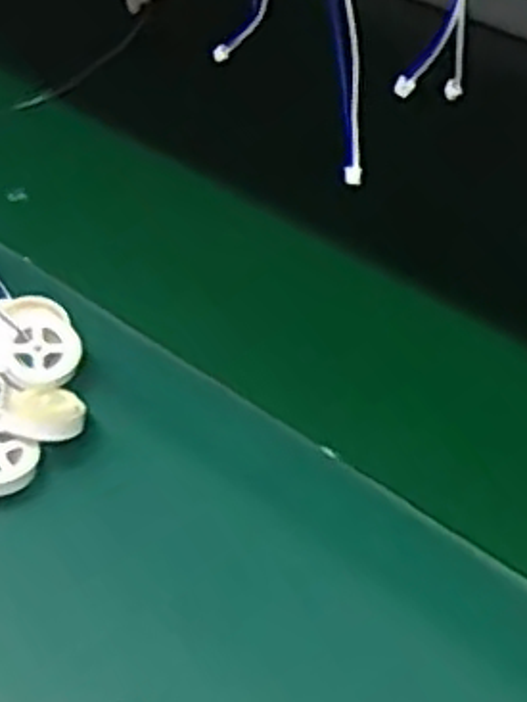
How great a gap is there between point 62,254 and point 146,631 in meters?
0.32

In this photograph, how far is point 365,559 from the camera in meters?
0.52

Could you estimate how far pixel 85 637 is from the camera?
517mm

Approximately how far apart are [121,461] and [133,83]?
0.42 meters

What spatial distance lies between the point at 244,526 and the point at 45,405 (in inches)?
5.10

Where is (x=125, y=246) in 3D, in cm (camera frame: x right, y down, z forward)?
(-9.7, -7.4, 75.1)

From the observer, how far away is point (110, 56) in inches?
33.79

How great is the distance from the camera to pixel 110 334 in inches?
25.20

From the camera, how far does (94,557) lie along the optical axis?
0.54m

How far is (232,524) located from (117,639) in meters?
0.08

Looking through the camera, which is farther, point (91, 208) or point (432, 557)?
point (91, 208)

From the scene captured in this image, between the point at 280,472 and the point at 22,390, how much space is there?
0.15m

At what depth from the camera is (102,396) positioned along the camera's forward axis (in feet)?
2.01

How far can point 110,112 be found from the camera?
89.7cm

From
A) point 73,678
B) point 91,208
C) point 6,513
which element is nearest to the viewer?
point 73,678

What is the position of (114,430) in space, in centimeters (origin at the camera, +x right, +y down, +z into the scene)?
(-8.2, 4.3, 60.1)

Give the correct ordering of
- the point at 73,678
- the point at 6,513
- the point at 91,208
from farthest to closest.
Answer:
the point at 91,208, the point at 6,513, the point at 73,678

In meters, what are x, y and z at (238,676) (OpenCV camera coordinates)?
(-0.011, 0.144, 0.500)

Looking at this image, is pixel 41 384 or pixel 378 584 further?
pixel 41 384

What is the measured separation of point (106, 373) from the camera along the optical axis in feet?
2.04

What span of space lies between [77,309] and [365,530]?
22.7 centimetres

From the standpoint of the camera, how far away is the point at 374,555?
0.52 meters

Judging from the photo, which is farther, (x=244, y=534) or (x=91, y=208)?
(x=91, y=208)
